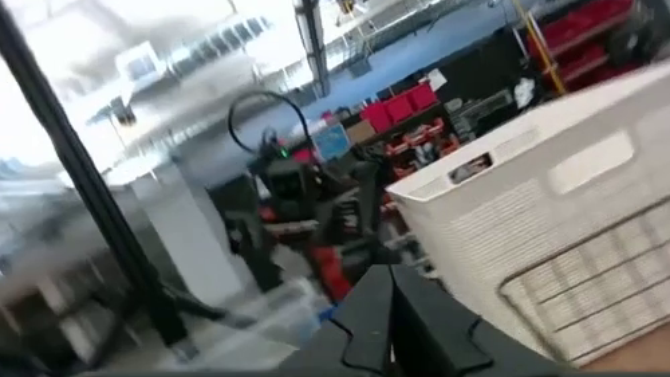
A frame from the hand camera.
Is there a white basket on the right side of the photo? Yes, there is.
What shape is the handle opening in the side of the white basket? It is an elongated opening with rounded corners.
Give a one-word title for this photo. Workshop
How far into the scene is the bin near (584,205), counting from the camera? 0.38 meters
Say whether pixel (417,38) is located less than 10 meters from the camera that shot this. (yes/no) yes
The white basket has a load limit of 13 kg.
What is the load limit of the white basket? 13 kg
